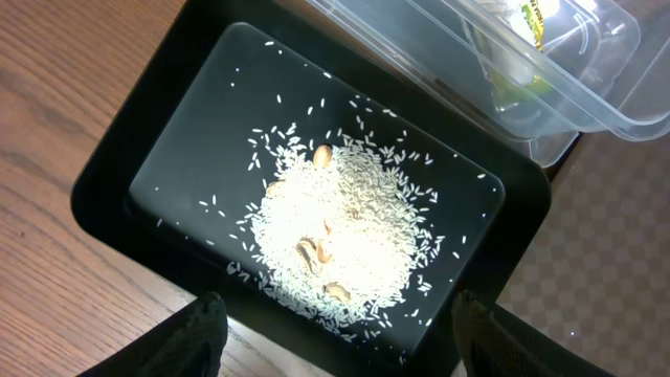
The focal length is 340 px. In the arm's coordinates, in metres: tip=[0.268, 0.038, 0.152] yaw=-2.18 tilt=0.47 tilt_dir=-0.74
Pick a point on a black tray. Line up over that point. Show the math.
Black tray: at (203, 119)
Spot straight below the gripper: (321, 237)
Error right in the picture ≈ -0.087 m
Error up in the picture ≈ 0.087 m
Picture right, in the arm's axes = (cos(yaw), sin(yaw)) = (cos(-2.18), sin(-2.18)) = (-0.572, -0.820)
Picture up, in the arm's axes = (-sin(yaw), cos(yaw)) = (0.820, -0.572)
Move = error right × picture right + error up × picture up = -0.087 × (-0.572, -0.820) + 0.087 × (0.820, -0.572) = (0.121, 0.022) m
Target = tip + move = (0.268, 0.038) + (0.121, 0.022) = (0.389, 0.060) m
Length of the move = √(0.121² + 0.022²) = 0.123 m
Already lined up (within 0.02 m)? 0.123 ≥ 0.02, so no
